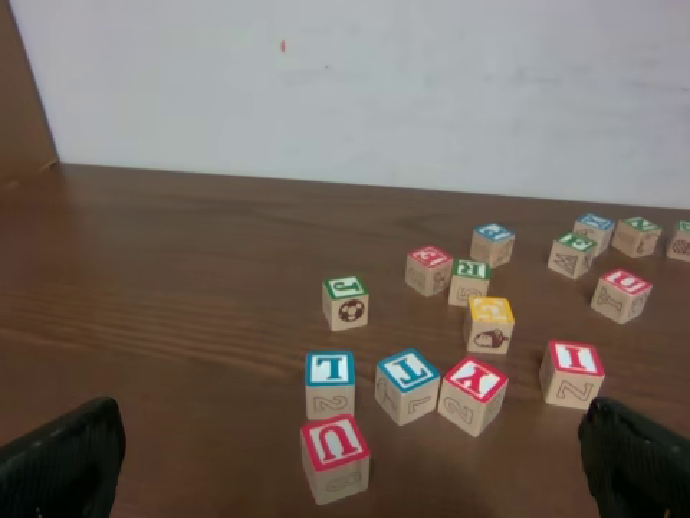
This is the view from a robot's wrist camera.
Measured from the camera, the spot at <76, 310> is 389 mm away.
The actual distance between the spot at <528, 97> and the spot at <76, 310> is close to 516 mm.
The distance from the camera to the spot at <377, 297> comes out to 408 mm.
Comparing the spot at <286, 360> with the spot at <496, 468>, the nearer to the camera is the spot at <496, 468>.
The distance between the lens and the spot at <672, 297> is 412 mm.
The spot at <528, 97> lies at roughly 539 mm from the camera.
